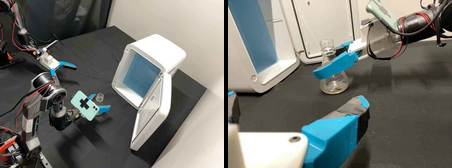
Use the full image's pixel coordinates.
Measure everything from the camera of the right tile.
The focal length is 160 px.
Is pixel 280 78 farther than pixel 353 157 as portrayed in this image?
Yes

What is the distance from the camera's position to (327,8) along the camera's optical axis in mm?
595

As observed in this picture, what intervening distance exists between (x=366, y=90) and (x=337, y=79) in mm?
85

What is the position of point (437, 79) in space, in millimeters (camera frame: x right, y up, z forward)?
(246, 12, 396)

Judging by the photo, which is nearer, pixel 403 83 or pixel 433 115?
pixel 433 115

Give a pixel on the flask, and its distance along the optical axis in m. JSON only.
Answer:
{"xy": [333, 82], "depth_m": 0.371}

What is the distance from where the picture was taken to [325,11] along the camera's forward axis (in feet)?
1.967

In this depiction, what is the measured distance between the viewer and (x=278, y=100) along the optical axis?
424 millimetres

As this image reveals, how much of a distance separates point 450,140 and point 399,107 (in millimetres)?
103

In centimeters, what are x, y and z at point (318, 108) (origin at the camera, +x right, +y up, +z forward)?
(-4.7, -5.6, 36.1)

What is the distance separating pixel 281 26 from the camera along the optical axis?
23.16 inches

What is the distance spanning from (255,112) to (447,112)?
415mm

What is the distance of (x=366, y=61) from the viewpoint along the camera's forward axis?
23.20 inches

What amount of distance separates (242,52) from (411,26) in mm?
402

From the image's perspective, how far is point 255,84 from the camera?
44.2 centimetres

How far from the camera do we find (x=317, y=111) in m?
0.353

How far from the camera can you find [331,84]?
0.373 meters

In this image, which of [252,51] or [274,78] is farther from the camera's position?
[252,51]
